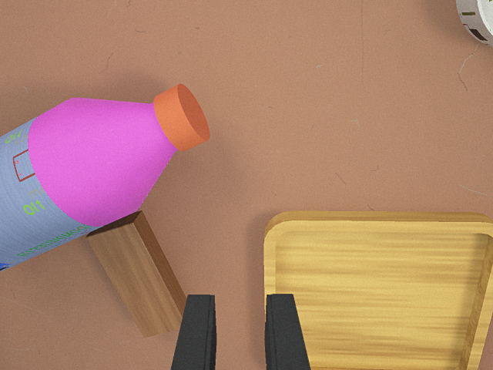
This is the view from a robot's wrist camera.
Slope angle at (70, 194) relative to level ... 10 degrees
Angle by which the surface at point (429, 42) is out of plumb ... 90 degrees
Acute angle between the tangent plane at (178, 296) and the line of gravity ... 0 degrees
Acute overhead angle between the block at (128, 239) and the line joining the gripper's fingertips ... 70 degrees
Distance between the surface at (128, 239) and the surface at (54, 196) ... 7 centimeters
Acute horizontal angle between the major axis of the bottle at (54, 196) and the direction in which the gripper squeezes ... 27 degrees
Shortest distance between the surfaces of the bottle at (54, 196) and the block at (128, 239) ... 1 centimeter
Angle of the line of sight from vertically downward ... 23 degrees
